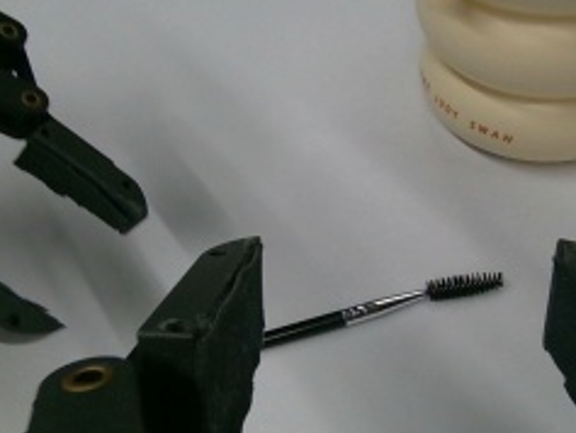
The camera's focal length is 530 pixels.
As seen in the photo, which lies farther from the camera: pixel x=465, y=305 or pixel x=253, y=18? Pixel x=253, y=18
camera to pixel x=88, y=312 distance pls About 22.2 centimetres
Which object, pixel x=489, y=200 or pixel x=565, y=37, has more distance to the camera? Pixel x=489, y=200
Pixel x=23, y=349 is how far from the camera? About 22.0 centimetres
